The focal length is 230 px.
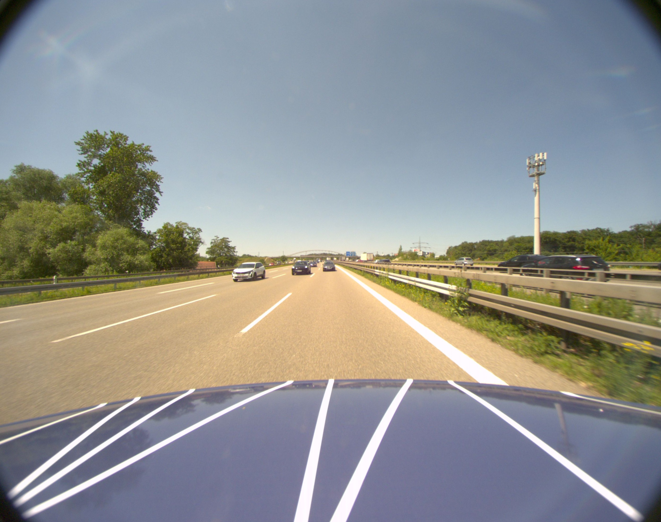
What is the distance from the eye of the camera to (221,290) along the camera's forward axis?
1463 centimetres

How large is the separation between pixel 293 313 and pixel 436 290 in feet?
15.2

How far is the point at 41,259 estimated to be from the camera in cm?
3385

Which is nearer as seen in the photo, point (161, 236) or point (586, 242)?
point (586, 242)

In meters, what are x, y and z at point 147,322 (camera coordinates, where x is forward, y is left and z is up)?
(6.93, 5.50, -1.75)

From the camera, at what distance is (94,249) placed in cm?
3451

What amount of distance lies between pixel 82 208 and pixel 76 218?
4220 mm

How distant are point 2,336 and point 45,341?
5.53 feet

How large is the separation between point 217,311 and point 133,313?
301cm

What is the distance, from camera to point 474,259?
125 ft

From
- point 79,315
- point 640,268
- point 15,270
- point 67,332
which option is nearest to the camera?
point 67,332

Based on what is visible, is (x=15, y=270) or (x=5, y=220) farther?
(x=5, y=220)

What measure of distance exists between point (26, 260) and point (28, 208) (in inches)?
348

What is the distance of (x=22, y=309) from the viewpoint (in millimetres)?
9957

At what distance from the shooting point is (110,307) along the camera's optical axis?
964cm

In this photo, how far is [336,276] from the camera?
72.6 feet

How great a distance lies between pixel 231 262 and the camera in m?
75.3

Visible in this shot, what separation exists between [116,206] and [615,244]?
77083mm

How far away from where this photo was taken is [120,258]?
36724mm

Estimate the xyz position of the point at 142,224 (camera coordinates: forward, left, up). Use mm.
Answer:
(47656, 38907, 7990)

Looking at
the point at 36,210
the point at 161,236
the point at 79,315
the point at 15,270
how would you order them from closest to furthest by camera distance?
the point at 79,315, the point at 15,270, the point at 36,210, the point at 161,236

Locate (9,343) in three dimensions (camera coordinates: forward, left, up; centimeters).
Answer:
(528, 733, -182)

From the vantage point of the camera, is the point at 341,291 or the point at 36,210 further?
the point at 36,210
